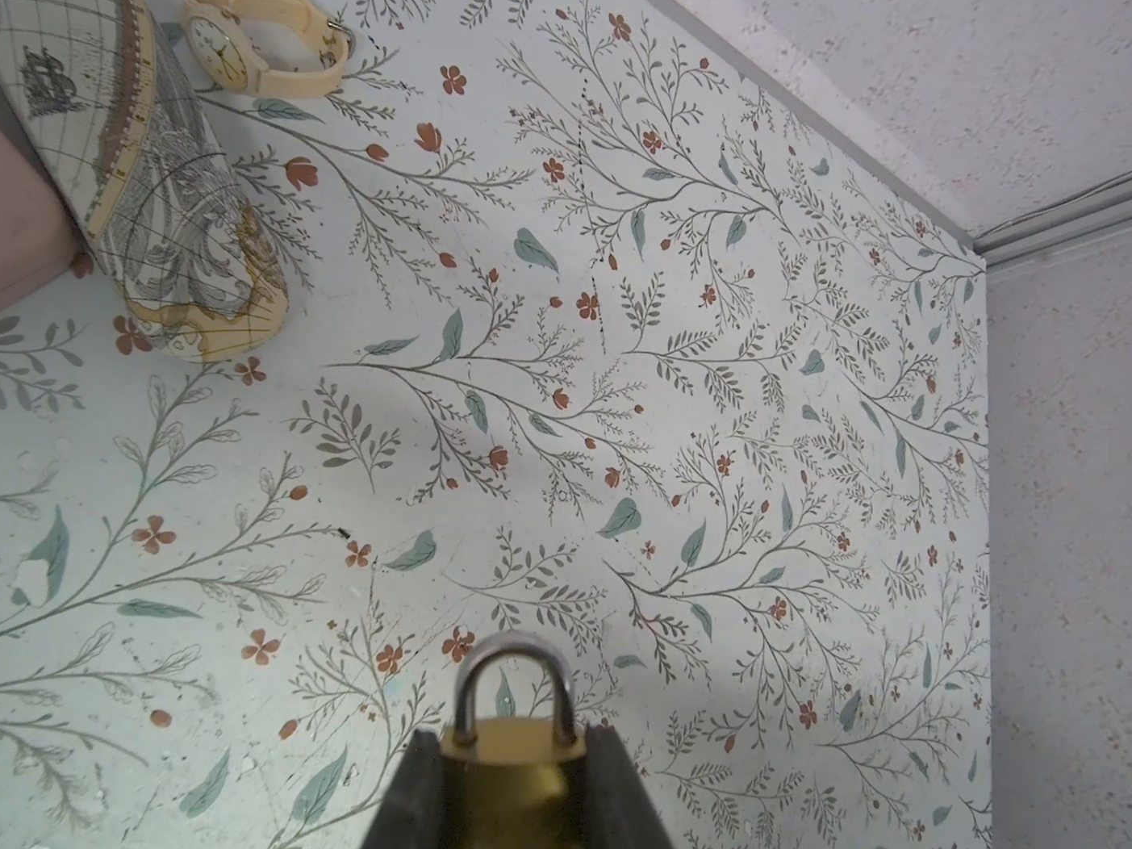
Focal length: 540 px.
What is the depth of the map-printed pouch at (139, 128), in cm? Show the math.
Actual size ≈ 6.4 cm
Edges: (51, 185), (194, 93)
Size in the image = sqrt((194 - 51)^2 + (185 - 93)^2) = 170 px
Depth = focal length * actual size / size in the image = 540 * 6.4 / 170 = 20.3 cm
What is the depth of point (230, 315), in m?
0.217
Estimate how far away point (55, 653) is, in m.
0.207
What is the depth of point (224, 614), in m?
0.234
